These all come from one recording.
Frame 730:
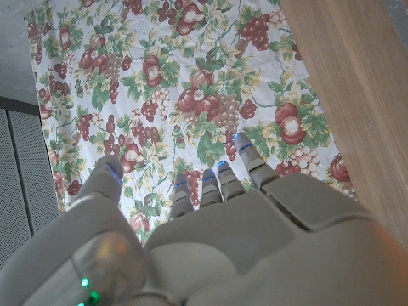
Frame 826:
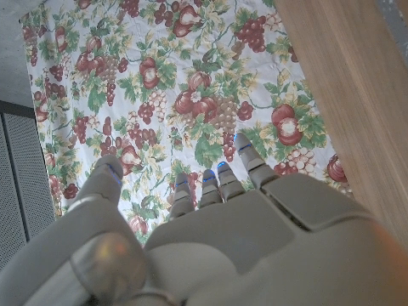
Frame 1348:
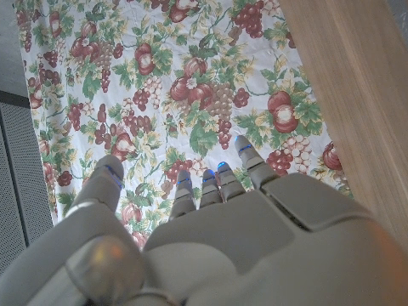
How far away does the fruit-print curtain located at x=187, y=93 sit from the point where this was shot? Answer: 53.1 centimeters
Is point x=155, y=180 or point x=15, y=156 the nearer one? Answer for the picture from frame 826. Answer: Point x=155, y=180
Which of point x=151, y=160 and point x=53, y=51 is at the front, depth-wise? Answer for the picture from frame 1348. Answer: Point x=151, y=160
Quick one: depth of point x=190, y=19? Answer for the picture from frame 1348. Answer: 54.9 centimeters
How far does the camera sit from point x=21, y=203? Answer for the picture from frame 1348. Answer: 109.4 centimeters
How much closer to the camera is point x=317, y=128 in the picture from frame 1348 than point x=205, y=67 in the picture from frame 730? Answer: 9.4 centimeters
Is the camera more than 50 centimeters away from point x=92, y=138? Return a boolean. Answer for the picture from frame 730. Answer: True
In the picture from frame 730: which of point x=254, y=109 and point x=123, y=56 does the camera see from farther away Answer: Point x=123, y=56
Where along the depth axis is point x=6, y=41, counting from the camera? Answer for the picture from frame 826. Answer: 87.8 centimeters
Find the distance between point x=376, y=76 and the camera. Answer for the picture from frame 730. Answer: 26.1 centimeters
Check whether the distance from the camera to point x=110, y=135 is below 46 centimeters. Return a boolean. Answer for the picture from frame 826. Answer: False
